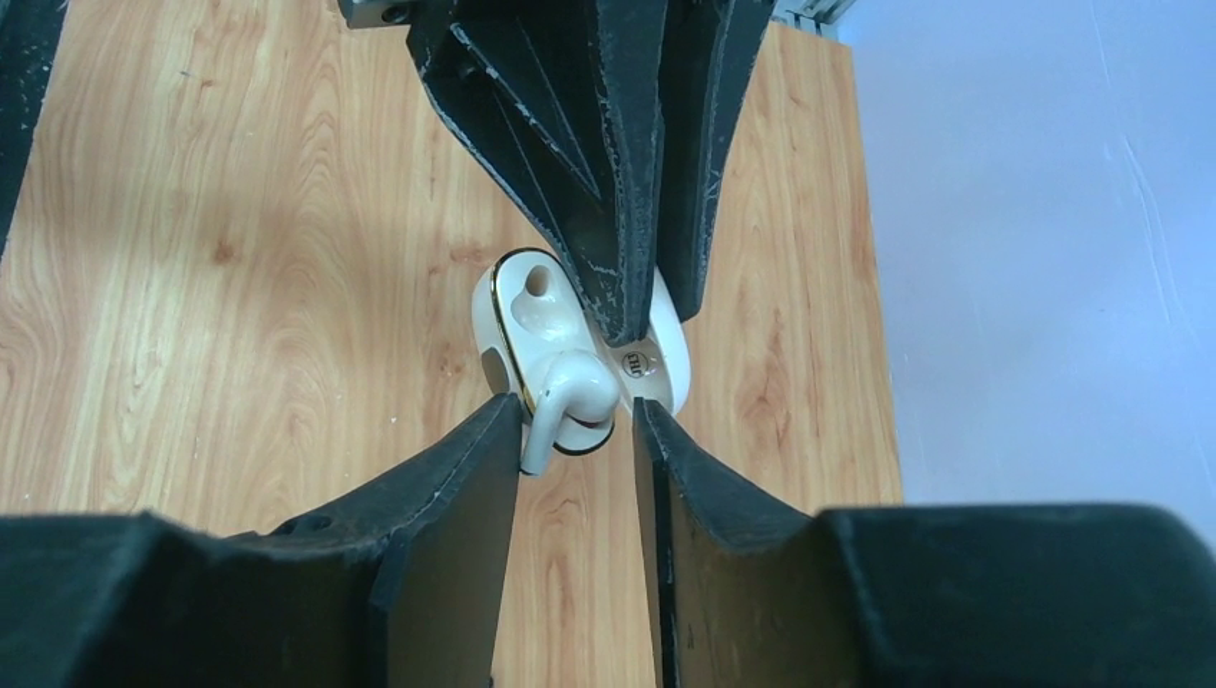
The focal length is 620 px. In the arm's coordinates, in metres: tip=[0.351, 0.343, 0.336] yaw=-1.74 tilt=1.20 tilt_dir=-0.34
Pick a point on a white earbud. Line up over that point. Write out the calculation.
White earbud: pixel (570, 399)
Going straight down, the gripper lands at: (577, 415)
Error right in the picture ≈ -0.004 m
Error up in the picture ≈ 0.002 m
Picture right, in the arm's axes = (cos(yaw), sin(yaw)) = (cos(-1.74), sin(-1.74)) = (-0.168, -0.986)
Picture up, in the arm's axes = (-sin(yaw), cos(yaw)) = (0.986, -0.168)
Move = error right · picture right + error up · picture up = -0.004 · (-0.168, -0.986) + 0.002 · (0.986, -0.168) = (0.003, 0.004) m
Goal = tip + move = (0.351, 0.343) + (0.003, 0.004) = (0.354, 0.347) m
Length of the move = √(0.003² + 0.004²) = 0.005 m
Lined up already (within 0.02 m)? 0.005 < 0.02, so yes
